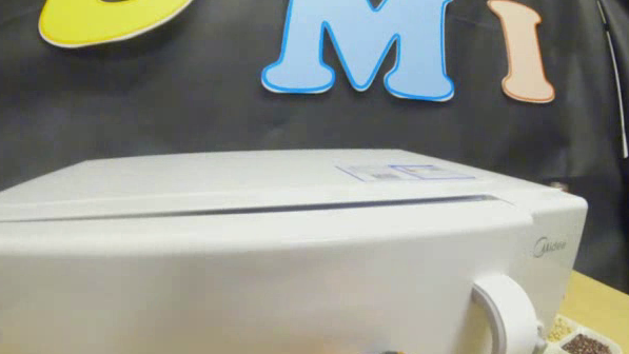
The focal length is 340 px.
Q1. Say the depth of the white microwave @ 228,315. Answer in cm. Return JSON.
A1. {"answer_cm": 11.6}

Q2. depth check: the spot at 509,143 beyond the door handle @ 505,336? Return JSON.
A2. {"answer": true}

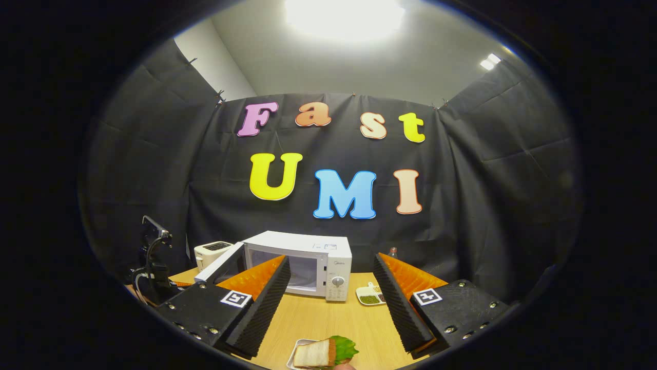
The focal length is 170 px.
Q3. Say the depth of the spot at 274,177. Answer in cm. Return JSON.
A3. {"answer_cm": 88.4}

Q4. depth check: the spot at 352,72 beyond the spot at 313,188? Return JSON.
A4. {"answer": true}

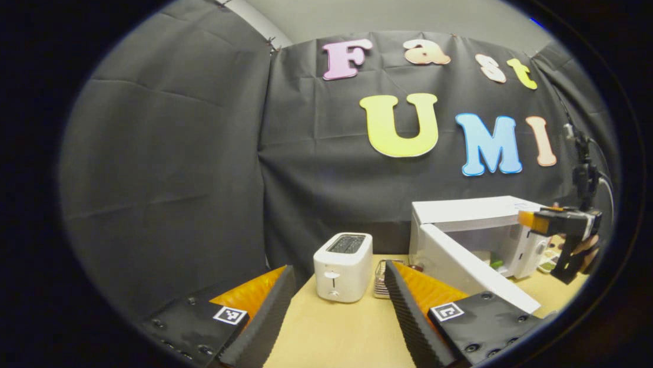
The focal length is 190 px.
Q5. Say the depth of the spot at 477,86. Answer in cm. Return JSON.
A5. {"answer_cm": 58.6}

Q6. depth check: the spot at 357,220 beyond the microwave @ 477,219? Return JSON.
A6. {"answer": true}

